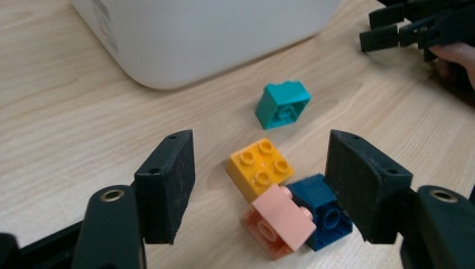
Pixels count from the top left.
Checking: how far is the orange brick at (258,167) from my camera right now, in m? Roughly 0.155 meters
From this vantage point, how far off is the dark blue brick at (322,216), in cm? Roughly 14.2 centimeters
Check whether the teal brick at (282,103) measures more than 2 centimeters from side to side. Yes
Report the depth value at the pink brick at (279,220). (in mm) Roughly 125 millimeters
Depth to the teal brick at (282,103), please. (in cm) Roughly 17.5 centimeters
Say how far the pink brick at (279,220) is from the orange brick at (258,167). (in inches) Roughly 1.5 inches
